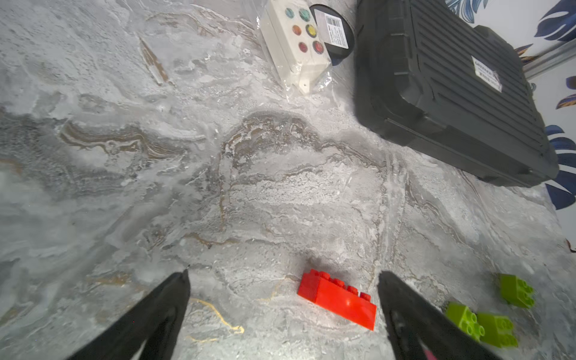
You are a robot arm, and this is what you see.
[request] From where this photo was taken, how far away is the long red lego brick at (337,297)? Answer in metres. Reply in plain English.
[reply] In this image, the depth of the long red lego brick at (337,297) is roughly 0.171m.
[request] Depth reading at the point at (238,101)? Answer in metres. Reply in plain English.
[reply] The distance between the camera and the point at (238,101) comes out to 0.221m.
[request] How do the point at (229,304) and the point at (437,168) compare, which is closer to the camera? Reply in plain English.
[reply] Between the point at (229,304) and the point at (437,168), the lens is nearest to the point at (229,304).
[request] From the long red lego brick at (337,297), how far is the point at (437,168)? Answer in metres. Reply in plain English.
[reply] Going straight from the long red lego brick at (337,297) to the point at (437,168) covers 0.278m.
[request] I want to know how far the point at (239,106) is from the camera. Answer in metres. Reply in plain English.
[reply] The camera is separated from the point at (239,106) by 0.220m.
